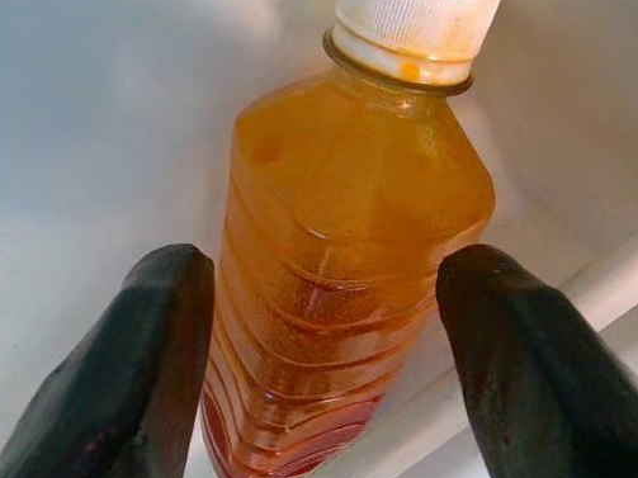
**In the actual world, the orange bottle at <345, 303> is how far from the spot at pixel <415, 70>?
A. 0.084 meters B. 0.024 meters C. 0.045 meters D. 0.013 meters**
C

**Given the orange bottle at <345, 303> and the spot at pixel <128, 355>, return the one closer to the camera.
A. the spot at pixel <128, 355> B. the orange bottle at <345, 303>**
A

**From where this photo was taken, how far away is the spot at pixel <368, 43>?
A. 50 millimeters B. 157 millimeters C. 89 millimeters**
C

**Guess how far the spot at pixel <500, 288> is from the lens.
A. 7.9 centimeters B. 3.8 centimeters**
A

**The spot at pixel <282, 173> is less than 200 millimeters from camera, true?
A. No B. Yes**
B

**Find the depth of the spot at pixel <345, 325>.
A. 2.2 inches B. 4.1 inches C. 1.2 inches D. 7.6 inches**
B

